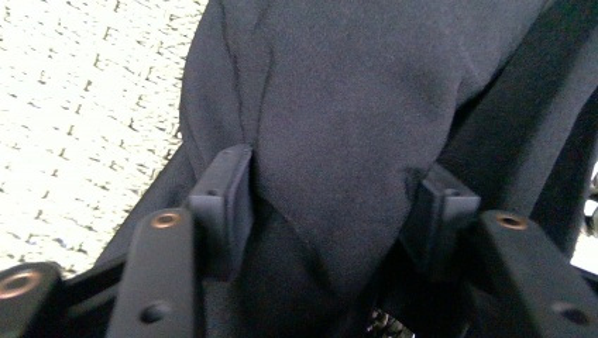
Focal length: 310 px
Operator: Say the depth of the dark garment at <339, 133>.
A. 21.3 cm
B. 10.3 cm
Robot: B
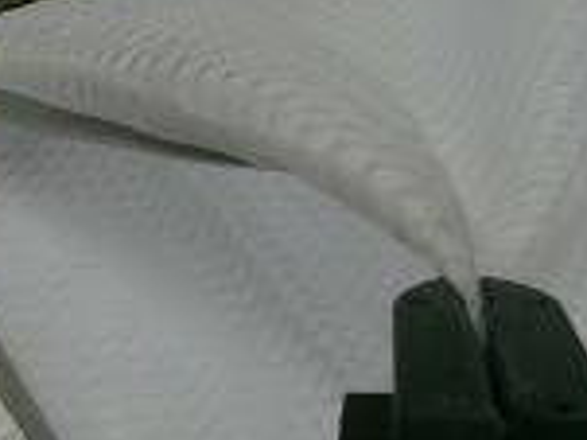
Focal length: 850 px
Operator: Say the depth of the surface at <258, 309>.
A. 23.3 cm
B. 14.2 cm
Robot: A
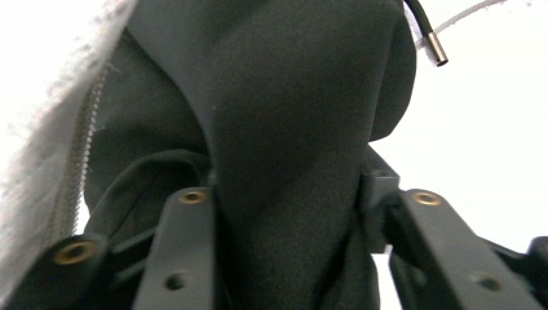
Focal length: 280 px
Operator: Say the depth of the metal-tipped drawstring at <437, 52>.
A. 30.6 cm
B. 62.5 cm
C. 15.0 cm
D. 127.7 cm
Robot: C
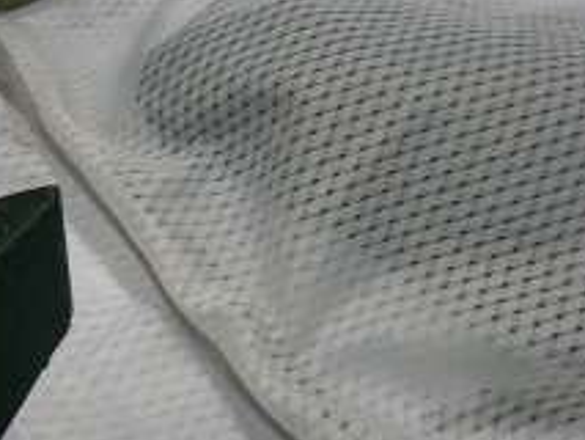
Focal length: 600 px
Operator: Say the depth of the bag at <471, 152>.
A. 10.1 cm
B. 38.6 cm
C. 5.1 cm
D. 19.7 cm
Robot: D
